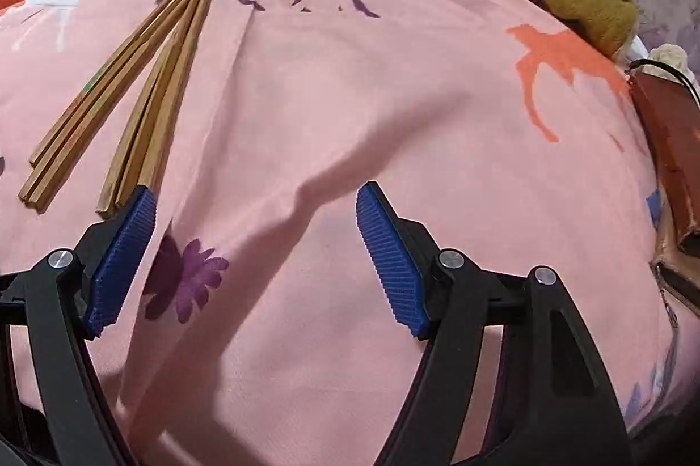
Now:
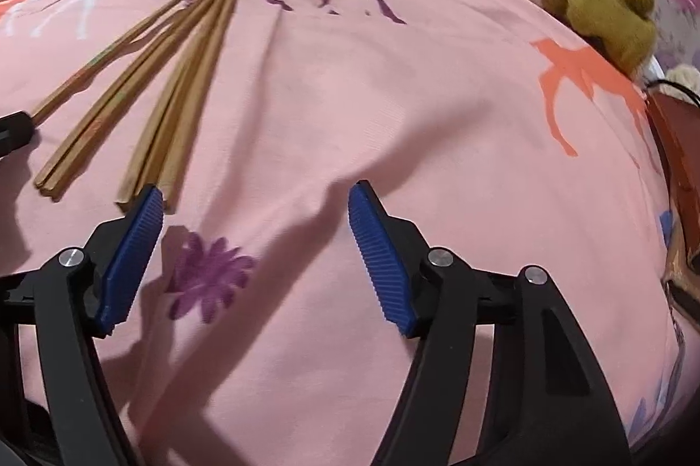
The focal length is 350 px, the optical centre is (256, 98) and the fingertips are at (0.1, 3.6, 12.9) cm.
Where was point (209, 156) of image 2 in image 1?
[183, 161]
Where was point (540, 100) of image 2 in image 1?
[519, 87]
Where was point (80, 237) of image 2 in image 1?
[69, 240]
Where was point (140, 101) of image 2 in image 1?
[117, 109]
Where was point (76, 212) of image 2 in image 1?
[62, 221]
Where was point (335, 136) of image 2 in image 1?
[309, 135]
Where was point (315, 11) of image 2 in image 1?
[287, 9]
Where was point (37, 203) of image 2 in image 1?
[21, 217]
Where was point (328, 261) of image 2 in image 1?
[303, 260]
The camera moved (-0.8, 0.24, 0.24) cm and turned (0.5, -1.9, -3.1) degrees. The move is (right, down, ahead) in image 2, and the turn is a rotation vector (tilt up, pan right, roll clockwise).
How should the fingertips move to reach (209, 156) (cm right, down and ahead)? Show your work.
In image 1: (183, 161)
Lens distortion: too large to triangulate
Depth ≈ 14.8 cm
Right of the camera = (x - centre x) × depth / focal length = (209 - 256) × 14.8 / 350 = -2.0 cm
Down from the camera = (y - centre y) × depth / focal length = (156 - 98) × 14.8 / 350 = 2.5 cm
Offset = (right, down, depth) - fingertips = (-2.0, 2.5, 14.8) - (0.1, 3.6, 12.9) = (-2.1, -1.1, 1.9) cm
If I closed now, would that point be between the fingertips? no
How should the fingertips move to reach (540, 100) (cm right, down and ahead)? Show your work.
In image 1: (519, 87)
Lens distortion: too large to triangulate
Depth ≈ 16.6 cm
Right of the camera ≈ 17.9 cm
Down from the camera ≈ 0.1 cm
Offset = (right, down, depth) - fingertips = (17.9, 0.1, 16.6) - (0.1, 3.6, 12.9) = (17.8, -3.5, 3.7) cm
If I closed now, would that point be between the fingertips? no
